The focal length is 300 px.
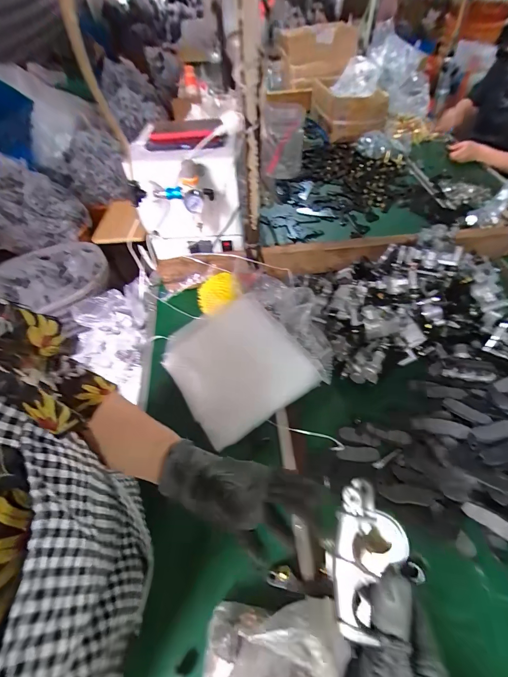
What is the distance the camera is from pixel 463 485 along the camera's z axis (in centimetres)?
47.0

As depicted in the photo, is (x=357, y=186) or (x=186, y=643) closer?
(x=186, y=643)

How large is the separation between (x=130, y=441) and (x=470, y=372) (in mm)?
605

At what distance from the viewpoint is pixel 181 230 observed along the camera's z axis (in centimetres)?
73.0

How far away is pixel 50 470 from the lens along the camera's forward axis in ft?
0.707

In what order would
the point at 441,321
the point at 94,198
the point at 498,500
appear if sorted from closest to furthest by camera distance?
the point at 498,500 < the point at 441,321 < the point at 94,198

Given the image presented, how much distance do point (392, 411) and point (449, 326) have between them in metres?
0.224

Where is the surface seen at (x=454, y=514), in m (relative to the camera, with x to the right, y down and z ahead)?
(0.303, 0.265, 0.457)

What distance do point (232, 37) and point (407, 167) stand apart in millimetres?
899

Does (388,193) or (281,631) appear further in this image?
(388,193)

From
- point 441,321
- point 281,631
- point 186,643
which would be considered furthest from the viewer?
point 441,321

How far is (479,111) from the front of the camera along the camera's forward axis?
3.852 feet

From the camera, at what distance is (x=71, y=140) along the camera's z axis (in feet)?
6.203

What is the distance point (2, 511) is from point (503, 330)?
71.2cm

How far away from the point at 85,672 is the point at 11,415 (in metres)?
0.178

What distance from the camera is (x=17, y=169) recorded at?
1.577m

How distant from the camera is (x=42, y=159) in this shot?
1.901 meters

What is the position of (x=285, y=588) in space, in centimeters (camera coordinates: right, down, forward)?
(4.3, 34.2, 41.9)

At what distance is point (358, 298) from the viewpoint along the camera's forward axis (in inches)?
24.49

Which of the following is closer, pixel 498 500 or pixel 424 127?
pixel 498 500

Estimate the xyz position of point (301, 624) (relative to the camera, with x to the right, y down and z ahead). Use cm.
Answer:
(5.1, 30.6, 32.8)

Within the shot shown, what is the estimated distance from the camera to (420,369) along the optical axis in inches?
23.98

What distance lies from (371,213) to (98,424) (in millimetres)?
954
